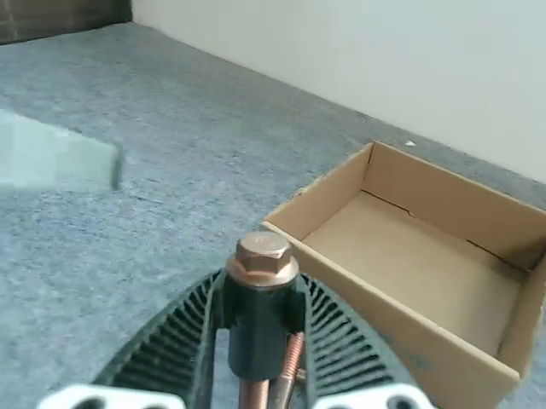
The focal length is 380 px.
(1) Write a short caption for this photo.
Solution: Gripper holding a bolt beside a cardboard box
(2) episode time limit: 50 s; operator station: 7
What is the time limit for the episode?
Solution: 50 s
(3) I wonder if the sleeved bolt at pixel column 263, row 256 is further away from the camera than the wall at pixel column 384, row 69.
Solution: no
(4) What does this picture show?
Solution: A gripper with black ribbed fingers holds a copper-colored bolt with a dark sleeve above a gray carpet-like surface, next to an open, empty cardboard box.
